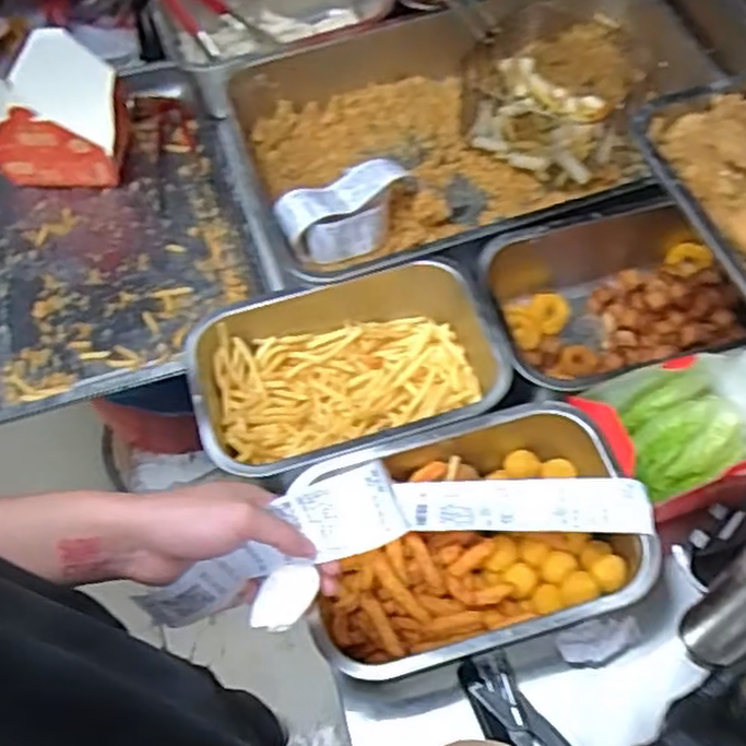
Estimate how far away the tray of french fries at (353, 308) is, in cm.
85.4
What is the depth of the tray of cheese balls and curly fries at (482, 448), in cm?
74.3
